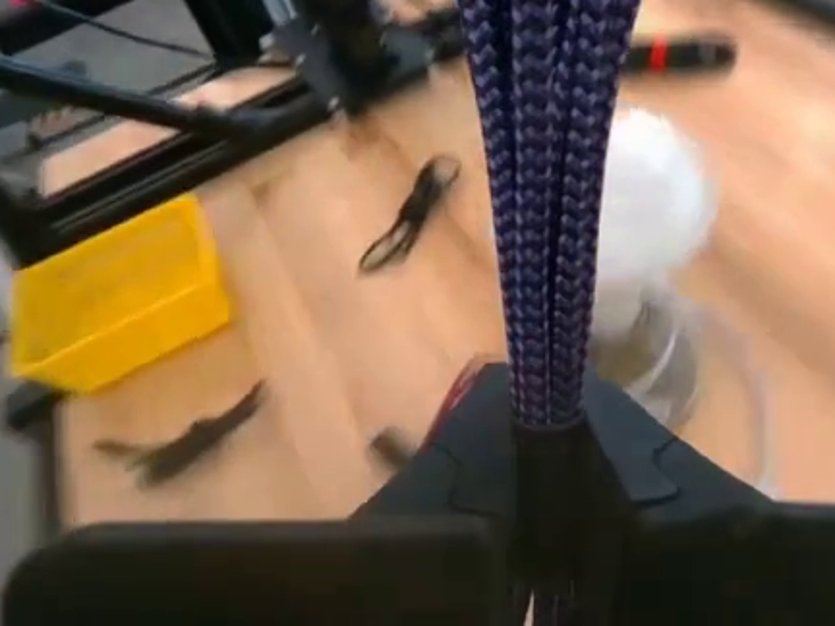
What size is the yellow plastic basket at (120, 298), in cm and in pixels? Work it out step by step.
Actual size ≈ 15.5 cm
Edge pixels: (10, 353), (214, 256)
Apparent size = √((214 − 10)² + (353 − 256)²) = 226 px
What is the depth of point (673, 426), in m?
0.355
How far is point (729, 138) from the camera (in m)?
0.507
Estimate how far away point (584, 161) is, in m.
0.070
